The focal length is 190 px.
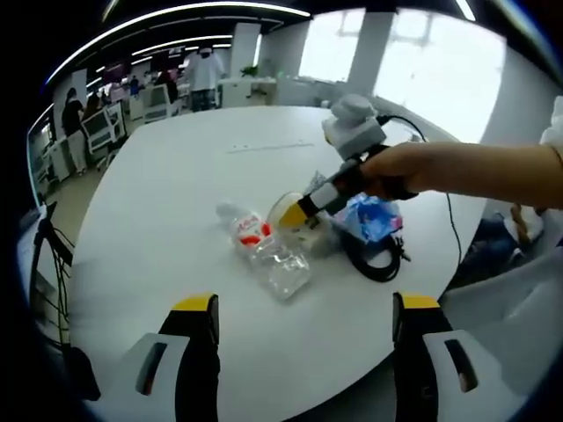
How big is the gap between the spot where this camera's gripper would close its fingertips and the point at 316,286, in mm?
139

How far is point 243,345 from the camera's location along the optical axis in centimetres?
17.5

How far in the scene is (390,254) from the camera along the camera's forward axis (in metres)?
0.312

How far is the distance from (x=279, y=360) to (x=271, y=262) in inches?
4.92

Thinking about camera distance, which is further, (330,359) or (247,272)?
(247,272)

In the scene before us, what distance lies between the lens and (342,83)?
198.7 cm

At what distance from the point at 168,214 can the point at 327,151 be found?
0.493m

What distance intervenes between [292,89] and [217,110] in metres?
1.396

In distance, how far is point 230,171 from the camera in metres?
0.414

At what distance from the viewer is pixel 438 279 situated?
28.6cm

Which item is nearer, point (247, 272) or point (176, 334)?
point (176, 334)

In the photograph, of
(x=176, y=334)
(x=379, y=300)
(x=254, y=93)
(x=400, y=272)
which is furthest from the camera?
(x=254, y=93)

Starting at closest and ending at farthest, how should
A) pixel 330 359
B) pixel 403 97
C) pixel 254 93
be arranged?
1. pixel 330 359
2. pixel 403 97
3. pixel 254 93

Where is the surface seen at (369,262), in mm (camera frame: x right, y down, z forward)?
(114, 76, 293)

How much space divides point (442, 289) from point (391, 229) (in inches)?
6.74

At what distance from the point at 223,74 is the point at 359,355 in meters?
5.375

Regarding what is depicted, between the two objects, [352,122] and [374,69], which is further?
[374,69]

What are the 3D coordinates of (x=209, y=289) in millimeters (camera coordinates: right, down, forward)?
(-123, 98, 217)

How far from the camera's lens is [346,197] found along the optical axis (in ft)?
0.708

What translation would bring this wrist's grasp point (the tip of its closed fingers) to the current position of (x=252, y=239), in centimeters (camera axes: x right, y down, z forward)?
(-5.8, -2.3, 10.1)

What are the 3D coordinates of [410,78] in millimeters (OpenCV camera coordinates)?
(1473, -1867, 1665)

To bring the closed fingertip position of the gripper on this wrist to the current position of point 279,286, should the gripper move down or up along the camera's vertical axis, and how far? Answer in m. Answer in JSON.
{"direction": "down", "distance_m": 0.038}

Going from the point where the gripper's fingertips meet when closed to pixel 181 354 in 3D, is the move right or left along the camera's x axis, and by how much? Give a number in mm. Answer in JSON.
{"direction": "left", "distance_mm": 46}

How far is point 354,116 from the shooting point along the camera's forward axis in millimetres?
187

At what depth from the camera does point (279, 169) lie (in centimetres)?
45.3

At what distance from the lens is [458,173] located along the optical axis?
5.58 inches

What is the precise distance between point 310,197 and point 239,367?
0.730 feet
